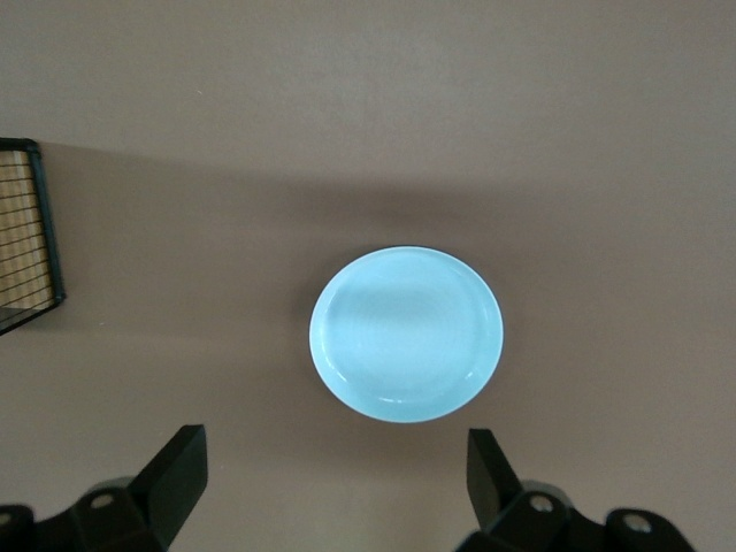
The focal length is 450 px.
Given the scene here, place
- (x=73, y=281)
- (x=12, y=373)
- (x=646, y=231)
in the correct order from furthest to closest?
(x=12, y=373), (x=73, y=281), (x=646, y=231)

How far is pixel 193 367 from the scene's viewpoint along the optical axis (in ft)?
1.530

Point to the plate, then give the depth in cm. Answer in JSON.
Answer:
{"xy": [406, 335], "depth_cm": 44.1}

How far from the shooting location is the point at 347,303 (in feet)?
1.407

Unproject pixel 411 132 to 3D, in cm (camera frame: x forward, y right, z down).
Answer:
(38.6, 3.5, -12.6)

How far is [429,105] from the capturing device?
0.378 m

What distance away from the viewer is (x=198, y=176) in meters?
0.404

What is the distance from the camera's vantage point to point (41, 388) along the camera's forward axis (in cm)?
48.0

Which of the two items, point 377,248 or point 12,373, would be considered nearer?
point 377,248

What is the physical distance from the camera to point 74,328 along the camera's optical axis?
45.7cm

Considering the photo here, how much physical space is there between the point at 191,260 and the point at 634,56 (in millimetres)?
428

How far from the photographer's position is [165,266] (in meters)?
0.432

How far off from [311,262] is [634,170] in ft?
0.992

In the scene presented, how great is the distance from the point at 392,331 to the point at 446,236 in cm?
10.7

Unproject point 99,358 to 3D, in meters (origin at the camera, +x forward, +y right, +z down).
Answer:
(0.466, -0.287, 0.085)

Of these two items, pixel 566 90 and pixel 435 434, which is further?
pixel 435 434

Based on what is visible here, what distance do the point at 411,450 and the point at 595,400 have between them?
20.1 cm

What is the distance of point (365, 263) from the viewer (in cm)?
41.5
